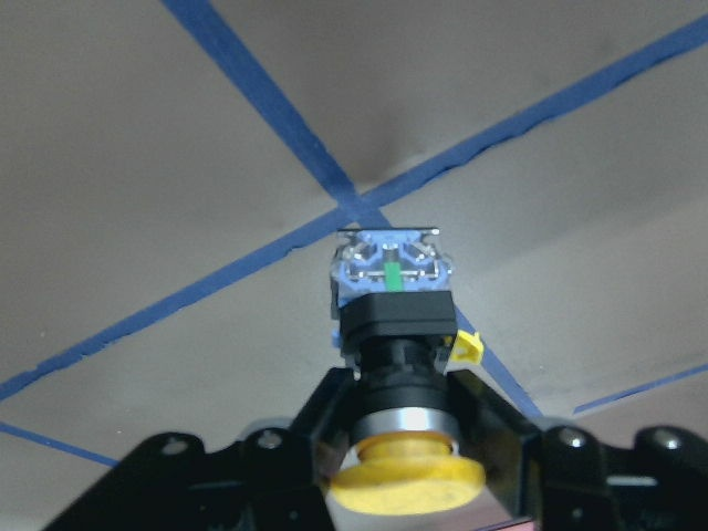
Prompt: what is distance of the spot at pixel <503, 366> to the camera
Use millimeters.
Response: 288 millimeters.

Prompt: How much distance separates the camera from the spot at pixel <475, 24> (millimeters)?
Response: 131 millimeters.

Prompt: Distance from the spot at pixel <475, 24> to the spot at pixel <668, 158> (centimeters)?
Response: 9.0 centimeters.

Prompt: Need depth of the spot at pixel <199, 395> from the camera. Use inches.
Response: 11.1 inches.

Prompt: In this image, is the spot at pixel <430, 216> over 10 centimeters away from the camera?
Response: Yes.

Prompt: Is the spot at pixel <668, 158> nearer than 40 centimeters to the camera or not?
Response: Yes.

